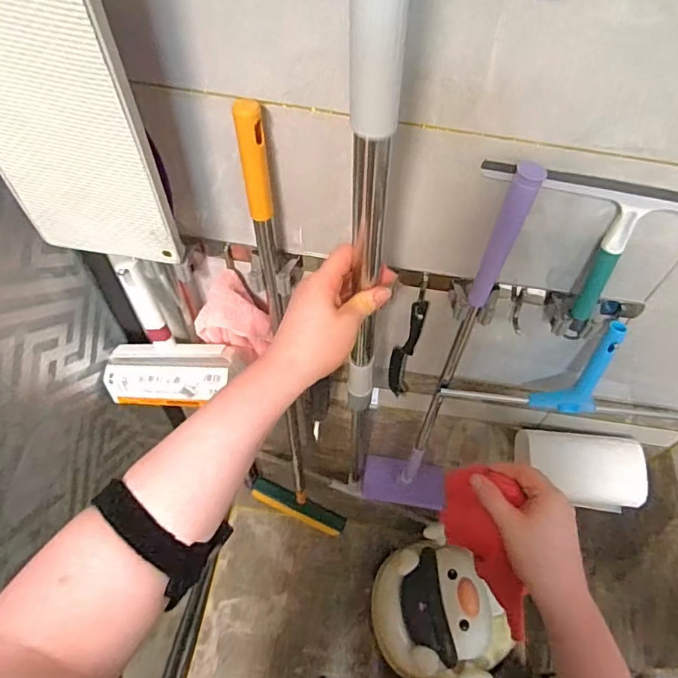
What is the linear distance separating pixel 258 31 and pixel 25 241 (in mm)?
291

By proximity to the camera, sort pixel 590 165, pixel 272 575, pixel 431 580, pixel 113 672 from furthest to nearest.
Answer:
pixel 272 575, pixel 431 580, pixel 590 165, pixel 113 672

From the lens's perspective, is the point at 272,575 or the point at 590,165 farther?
the point at 272,575

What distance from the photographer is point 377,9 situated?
0.763ft

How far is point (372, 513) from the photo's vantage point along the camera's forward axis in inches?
56.97

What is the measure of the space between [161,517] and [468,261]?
0.361 m

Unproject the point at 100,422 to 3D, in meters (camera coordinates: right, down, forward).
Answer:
(-0.300, 0.103, 0.688)

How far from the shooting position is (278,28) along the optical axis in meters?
0.349

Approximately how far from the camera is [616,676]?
37.9 cm

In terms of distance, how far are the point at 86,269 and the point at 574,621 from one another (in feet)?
1.880

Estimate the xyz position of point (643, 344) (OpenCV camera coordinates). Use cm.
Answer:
(38.3, 0.6, 61.0)

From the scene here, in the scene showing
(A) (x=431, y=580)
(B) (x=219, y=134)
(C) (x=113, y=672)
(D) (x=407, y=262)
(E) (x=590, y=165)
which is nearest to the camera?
(C) (x=113, y=672)

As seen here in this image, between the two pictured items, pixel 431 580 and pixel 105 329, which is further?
pixel 431 580

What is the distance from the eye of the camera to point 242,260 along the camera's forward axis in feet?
1.928

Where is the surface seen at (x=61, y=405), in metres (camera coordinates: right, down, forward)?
(-0.304, 0.071, 0.598)

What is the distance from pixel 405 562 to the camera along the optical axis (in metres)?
1.286

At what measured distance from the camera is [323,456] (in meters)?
1.107

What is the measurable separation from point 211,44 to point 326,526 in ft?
3.403

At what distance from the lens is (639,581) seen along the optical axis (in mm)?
883

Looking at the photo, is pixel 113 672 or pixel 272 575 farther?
pixel 272 575

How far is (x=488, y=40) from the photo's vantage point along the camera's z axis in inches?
12.82

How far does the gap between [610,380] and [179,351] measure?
57.5 cm

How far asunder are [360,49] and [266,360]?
23.1 centimetres
